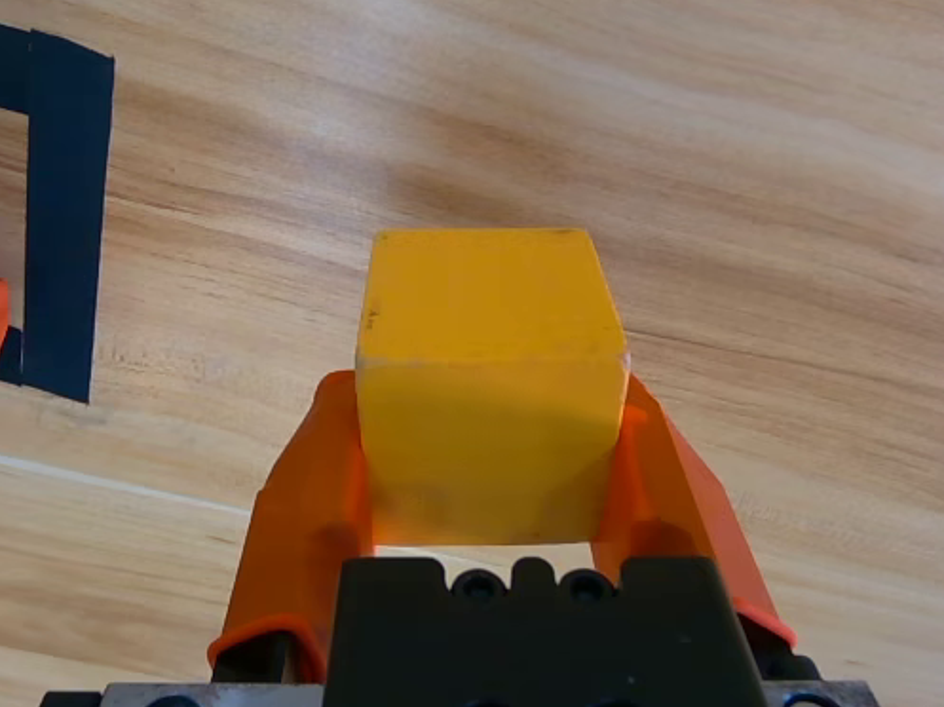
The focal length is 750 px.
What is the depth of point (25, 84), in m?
0.180
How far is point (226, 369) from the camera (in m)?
0.218
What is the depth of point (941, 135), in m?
0.184
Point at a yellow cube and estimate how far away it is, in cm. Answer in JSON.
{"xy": [492, 358], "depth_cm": 10.8}
